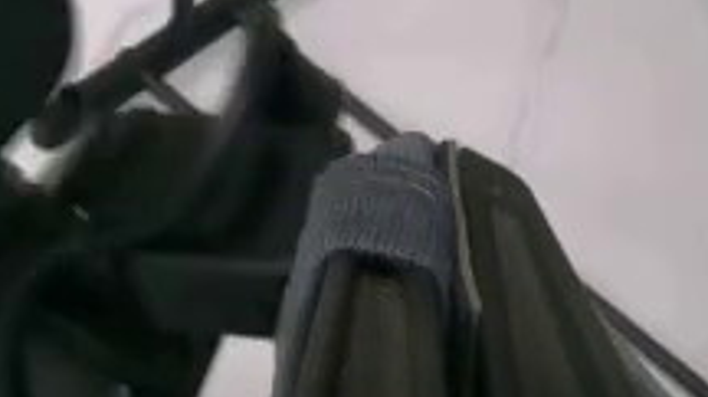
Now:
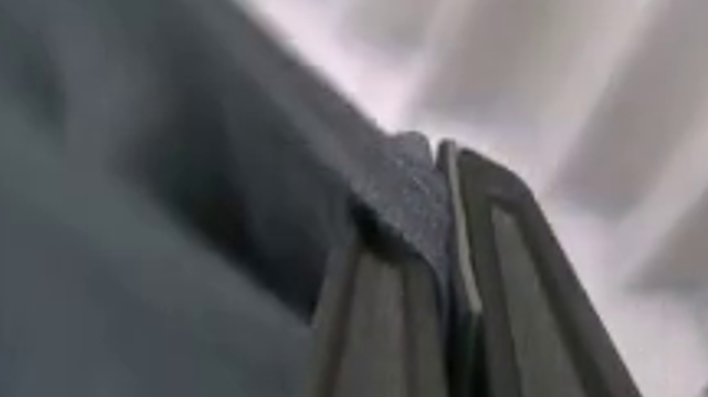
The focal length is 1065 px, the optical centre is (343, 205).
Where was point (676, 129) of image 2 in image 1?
out of view
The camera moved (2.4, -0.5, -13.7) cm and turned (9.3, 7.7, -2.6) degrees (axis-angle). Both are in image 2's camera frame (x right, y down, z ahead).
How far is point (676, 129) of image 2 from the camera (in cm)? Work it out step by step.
Match in image 1: out of view, so can't triangulate
Depth by eye ≈ 144.0 cm
